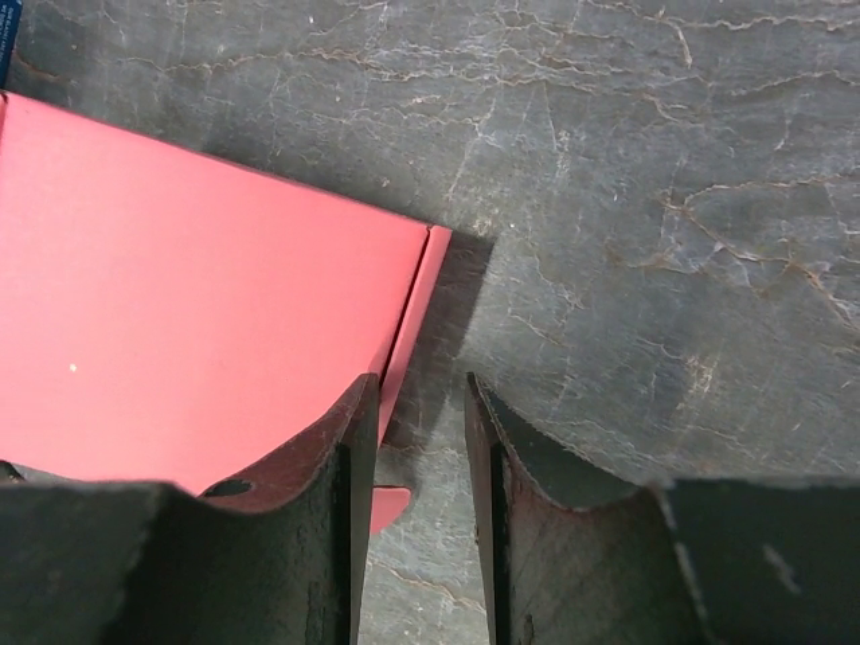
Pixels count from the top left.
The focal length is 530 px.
- In which lateral direction, left or right, does the box near (195,301) sit relative to the gripper?
- left
- depth of the box near (195,301)
No need to be exact. Spell it out.
- one hundred fifty-two millimetres
